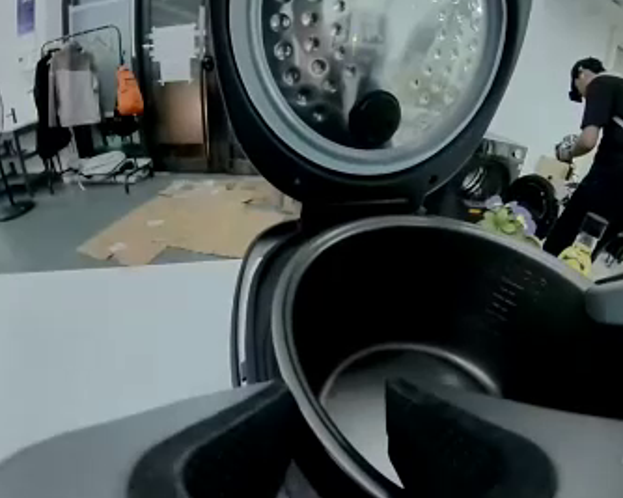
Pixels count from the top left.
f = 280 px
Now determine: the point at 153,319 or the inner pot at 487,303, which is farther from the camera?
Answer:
point at 153,319
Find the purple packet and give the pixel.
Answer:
no purple packet in view
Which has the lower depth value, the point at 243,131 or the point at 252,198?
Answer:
point at 243,131
